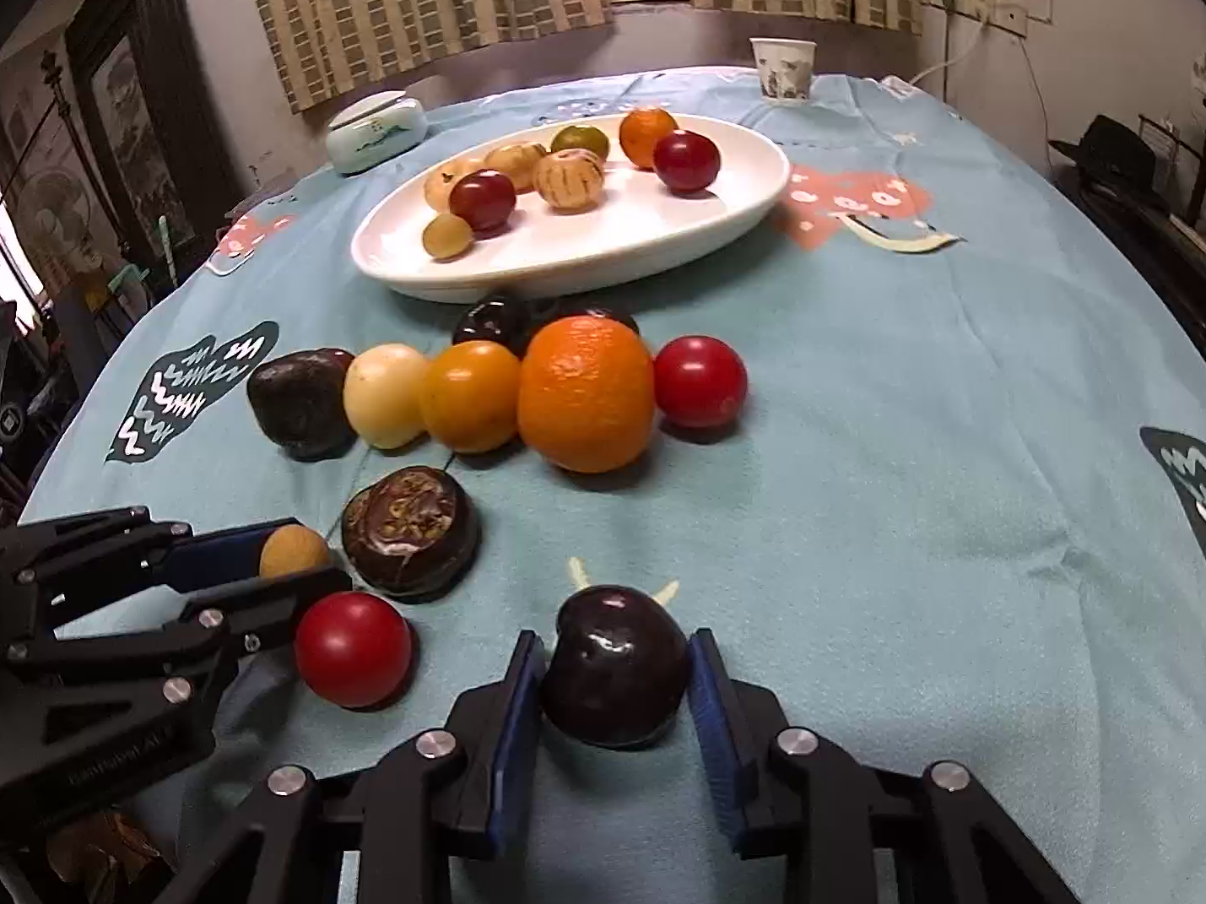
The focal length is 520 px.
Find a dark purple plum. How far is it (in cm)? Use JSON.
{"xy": [613, 666], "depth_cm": 10.5}
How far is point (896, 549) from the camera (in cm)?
12.9
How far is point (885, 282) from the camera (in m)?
0.199
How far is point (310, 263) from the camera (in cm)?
31.9
